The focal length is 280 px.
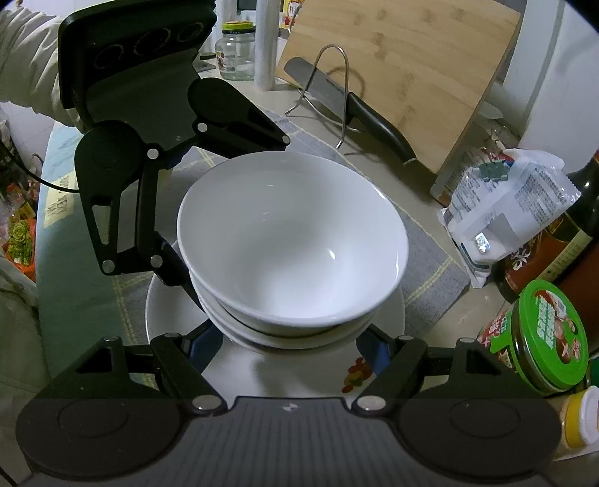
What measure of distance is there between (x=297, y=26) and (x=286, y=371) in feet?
1.70

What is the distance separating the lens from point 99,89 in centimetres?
10.6

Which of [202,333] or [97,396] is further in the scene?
[202,333]

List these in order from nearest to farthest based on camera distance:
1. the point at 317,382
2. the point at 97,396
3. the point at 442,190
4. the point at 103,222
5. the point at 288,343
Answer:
the point at 97,396 → the point at 288,343 → the point at 103,222 → the point at 317,382 → the point at 442,190

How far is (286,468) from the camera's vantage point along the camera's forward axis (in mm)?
37

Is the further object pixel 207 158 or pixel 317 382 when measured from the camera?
pixel 207 158

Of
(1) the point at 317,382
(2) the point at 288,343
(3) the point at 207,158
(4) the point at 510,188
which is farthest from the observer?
(3) the point at 207,158

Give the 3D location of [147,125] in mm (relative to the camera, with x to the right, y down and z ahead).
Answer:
(-85, -79, 138)

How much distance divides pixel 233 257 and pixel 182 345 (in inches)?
2.36

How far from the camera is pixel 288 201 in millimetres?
152

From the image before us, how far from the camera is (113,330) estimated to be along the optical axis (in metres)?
0.20

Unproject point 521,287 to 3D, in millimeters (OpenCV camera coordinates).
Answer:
(246, 32, 218)

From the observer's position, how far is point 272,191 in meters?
0.15

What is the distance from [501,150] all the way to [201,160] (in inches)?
15.03

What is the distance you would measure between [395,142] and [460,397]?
30.3 cm

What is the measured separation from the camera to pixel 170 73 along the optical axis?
0.14m

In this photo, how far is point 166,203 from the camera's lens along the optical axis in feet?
0.96

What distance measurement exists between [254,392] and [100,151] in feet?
0.61

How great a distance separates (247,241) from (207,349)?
0.208 ft

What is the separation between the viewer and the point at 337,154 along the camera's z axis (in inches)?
14.34

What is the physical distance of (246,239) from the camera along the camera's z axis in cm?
15.0

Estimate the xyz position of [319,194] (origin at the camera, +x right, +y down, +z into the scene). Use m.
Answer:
(0.016, -0.035, 0.151)

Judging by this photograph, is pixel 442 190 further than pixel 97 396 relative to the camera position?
Yes
